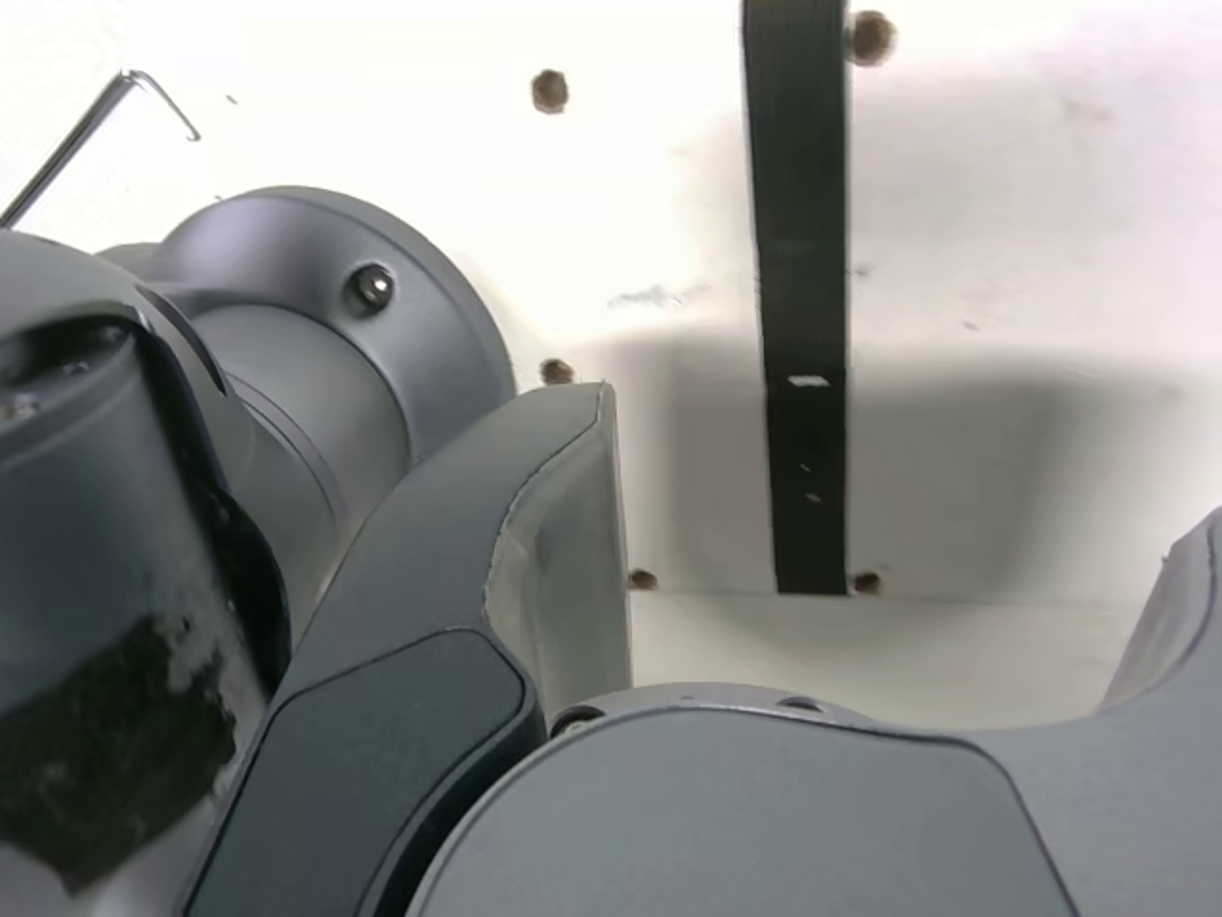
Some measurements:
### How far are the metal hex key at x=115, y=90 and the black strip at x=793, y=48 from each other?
roughly 6.2 in

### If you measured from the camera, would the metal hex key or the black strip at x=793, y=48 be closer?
the black strip

